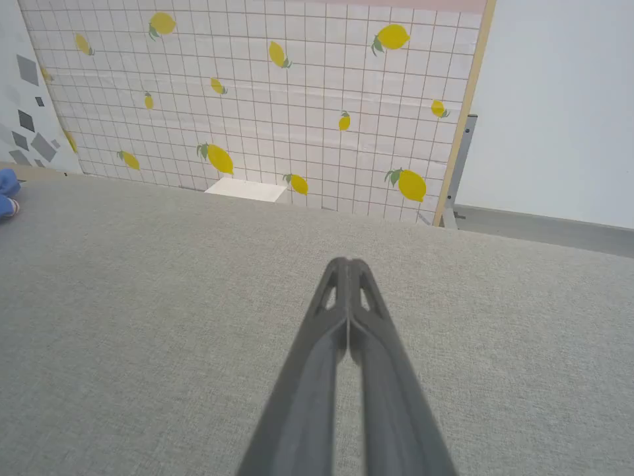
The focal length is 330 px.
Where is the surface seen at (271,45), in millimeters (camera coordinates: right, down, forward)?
(-106, -451, 759)

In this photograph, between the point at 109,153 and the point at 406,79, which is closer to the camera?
the point at 406,79

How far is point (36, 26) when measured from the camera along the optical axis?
0.894 m

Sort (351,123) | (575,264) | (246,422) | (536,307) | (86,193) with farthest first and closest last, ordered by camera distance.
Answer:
(351,123), (86,193), (575,264), (536,307), (246,422)

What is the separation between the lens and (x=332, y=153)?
86.5cm

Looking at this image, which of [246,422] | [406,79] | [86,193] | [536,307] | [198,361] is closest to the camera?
[246,422]

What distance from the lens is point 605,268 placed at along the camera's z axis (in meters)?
0.355

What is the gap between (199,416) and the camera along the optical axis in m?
0.211

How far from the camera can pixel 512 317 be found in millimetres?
286

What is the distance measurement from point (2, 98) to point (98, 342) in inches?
51.36

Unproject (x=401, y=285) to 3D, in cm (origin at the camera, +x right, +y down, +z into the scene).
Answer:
(8.3, 4.8, 31.5)

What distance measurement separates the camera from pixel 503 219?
1.004 meters

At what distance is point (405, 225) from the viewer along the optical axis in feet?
1.347

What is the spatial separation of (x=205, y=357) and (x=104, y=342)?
0.082 metres

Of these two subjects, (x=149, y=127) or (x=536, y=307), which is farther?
(x=149, y=127)

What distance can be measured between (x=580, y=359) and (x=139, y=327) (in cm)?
36.0

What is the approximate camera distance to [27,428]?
20.1 centimetres

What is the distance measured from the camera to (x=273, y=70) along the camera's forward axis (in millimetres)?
790

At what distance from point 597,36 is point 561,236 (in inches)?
22.01

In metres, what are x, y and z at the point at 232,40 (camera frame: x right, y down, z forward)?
(-0.202, -0.473, 0.779)

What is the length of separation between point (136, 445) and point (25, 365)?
117 mm

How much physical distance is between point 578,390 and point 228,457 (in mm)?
251
